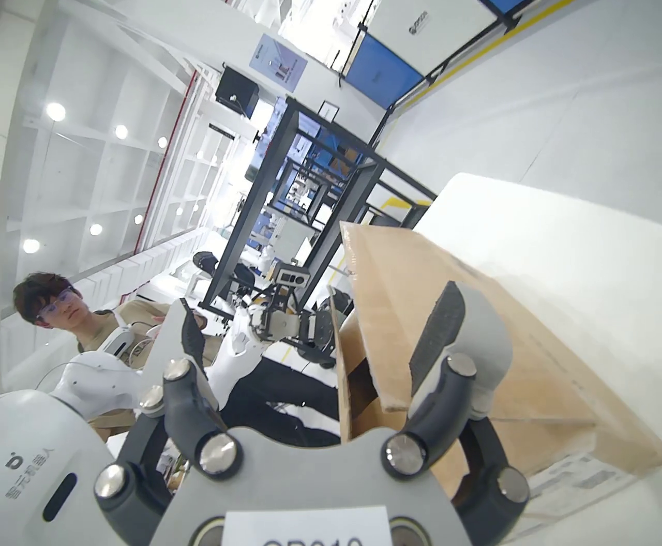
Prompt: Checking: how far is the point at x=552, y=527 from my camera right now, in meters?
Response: ~0.204 m

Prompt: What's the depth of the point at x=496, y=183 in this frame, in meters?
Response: ~0.476 m

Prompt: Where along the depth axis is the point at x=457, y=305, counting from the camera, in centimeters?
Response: ~8.7 cm

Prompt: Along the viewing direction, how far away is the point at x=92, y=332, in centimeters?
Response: ~92.5 cm

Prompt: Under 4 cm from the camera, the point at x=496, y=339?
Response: no

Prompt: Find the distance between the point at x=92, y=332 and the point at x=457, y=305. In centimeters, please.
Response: ~123.9 cm

